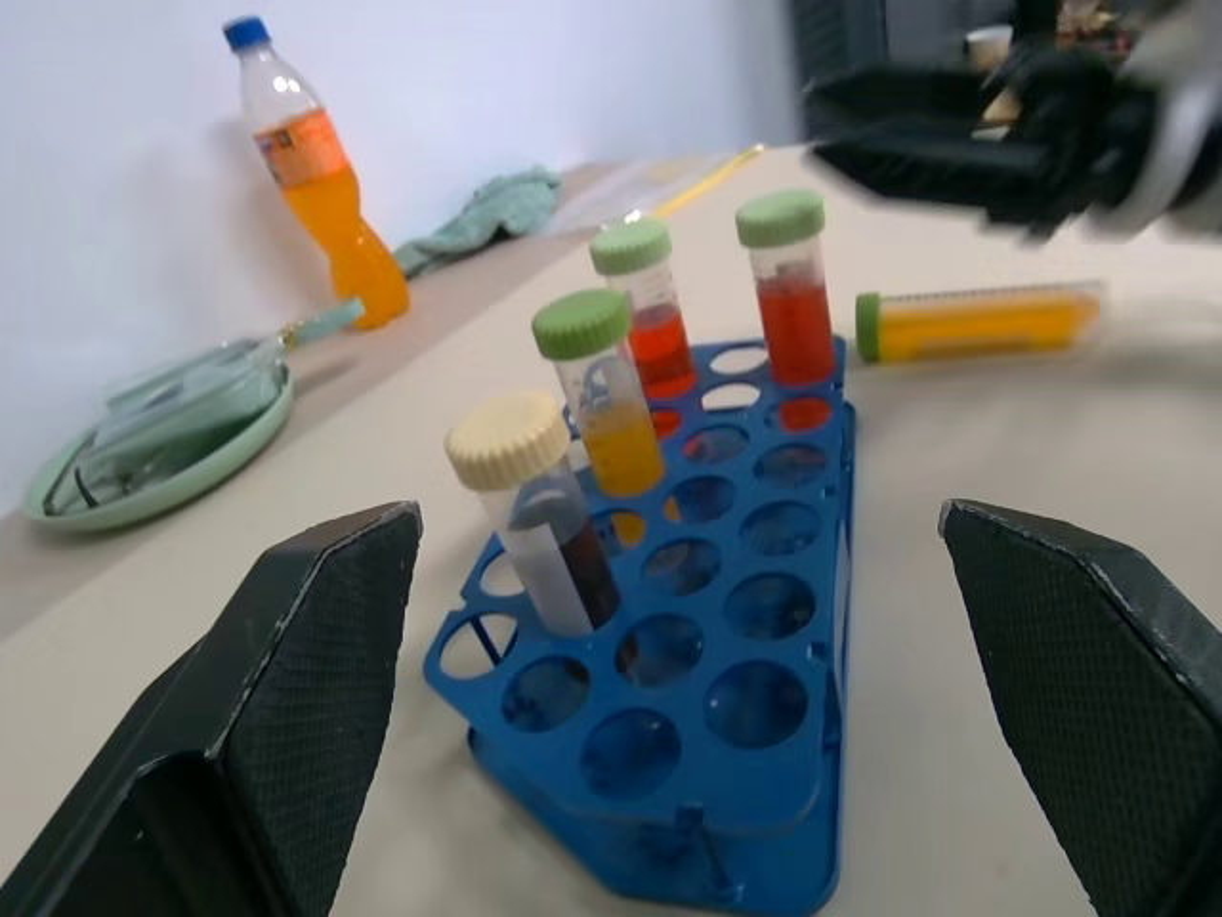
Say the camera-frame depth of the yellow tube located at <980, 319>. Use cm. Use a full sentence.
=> The distance between the lens and the yellow tube located at <980, 319> is 38.1 cm.
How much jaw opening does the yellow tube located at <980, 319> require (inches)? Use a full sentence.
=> In reality, the yellow tube located at <980, 319> is 1.3 in wide.
